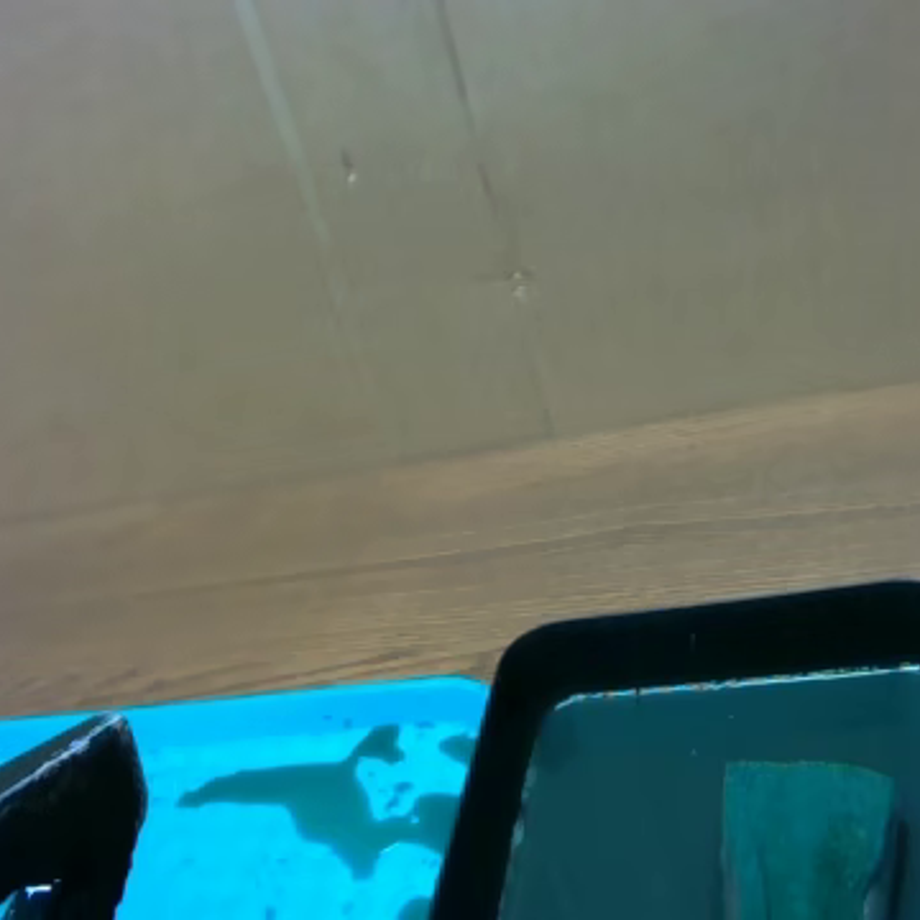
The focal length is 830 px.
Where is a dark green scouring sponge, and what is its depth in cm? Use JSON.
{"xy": [811, 829], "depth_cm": 25.3}
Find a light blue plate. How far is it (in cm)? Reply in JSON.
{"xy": [305, 780], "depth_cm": 37.3}
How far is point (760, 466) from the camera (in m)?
0.537
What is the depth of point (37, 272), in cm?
69.9
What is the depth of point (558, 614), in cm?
44.6
